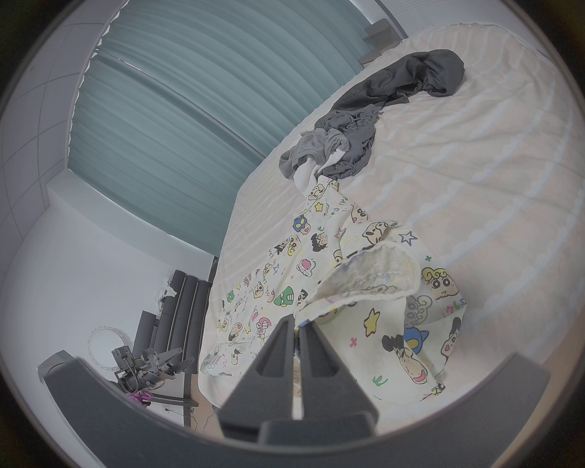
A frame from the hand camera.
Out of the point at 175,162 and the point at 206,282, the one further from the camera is the point at 206,282.
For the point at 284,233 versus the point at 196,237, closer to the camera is the point at 284,233.
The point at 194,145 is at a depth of 1.23 metres.
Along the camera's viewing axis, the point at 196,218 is 1.83 metres out.
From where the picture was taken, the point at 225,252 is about 0.79 metres away.
